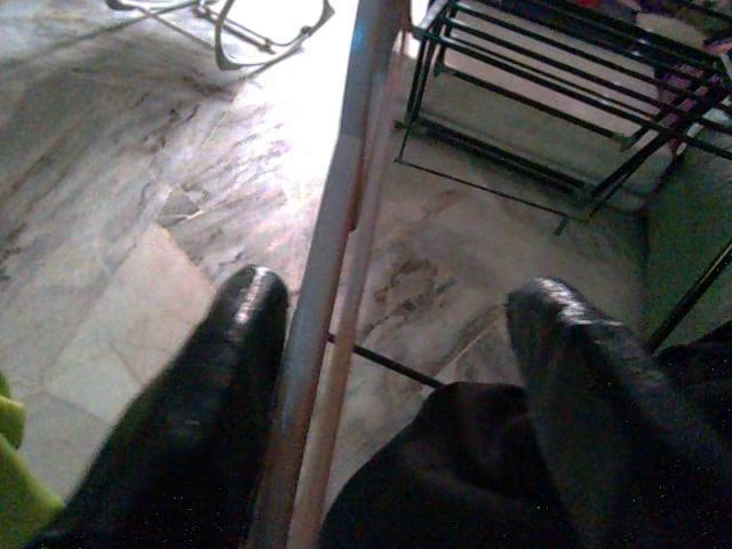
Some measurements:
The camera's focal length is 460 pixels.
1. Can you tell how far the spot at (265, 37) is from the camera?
I'd say 58.4 in.
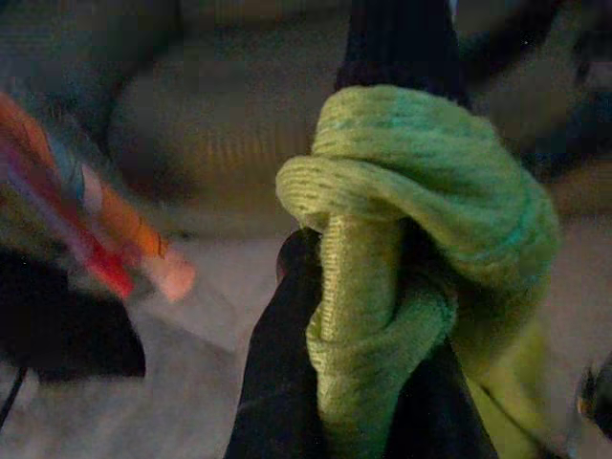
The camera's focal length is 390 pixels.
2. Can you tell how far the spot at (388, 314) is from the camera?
I'd say 2.2 in.
